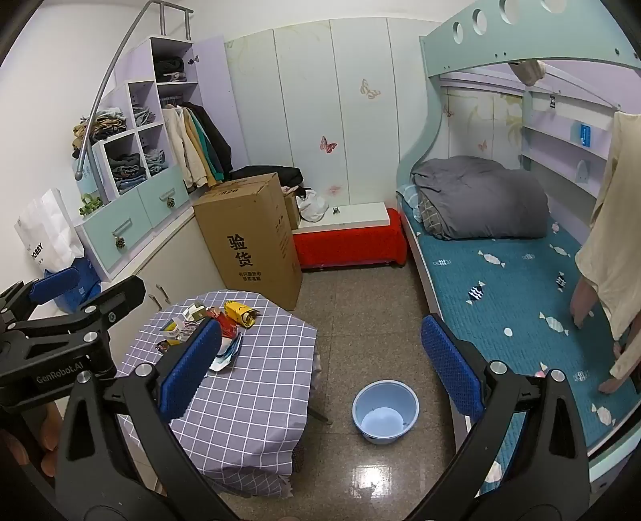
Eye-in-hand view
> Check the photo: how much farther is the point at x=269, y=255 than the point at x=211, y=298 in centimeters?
About 66 cm.
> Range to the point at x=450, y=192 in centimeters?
About 122 cm.
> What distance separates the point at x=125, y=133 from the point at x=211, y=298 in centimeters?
About 96 cm.
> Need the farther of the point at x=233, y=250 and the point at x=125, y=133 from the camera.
The point at x=233, y=250.
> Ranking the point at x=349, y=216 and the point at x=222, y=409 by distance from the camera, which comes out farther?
The point at x=349, y=216.
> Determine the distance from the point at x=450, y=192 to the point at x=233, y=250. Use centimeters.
About 128 cm.
